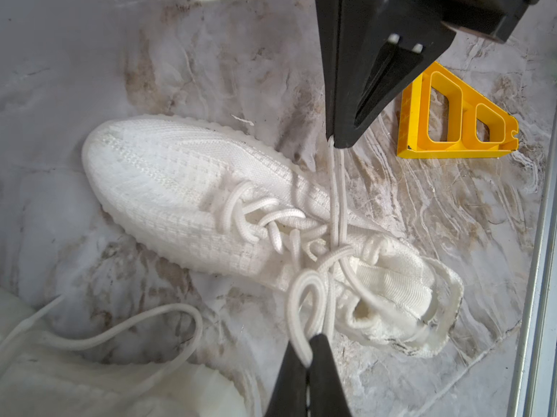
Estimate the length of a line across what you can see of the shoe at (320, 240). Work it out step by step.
Actual size ≈ 22.4 cm
Endpoints: (106, 122), (456, 315)
Size in pixels = √((456 − 106)² + (315 − 122)²) = 400 px
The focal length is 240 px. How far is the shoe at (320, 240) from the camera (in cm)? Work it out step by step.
Depth = focal length × actual size ÷ size in pixels = 240 × 22.4 ÷ 400 = 13.4 cm
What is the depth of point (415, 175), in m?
0.226
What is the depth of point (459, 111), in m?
0.235
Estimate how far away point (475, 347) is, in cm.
21.7
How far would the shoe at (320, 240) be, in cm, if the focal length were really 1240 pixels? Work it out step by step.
Depth = focal length × actual size ÷ size in pixels = 1240 × 22.4 ÷ 400 = 69.4 cm
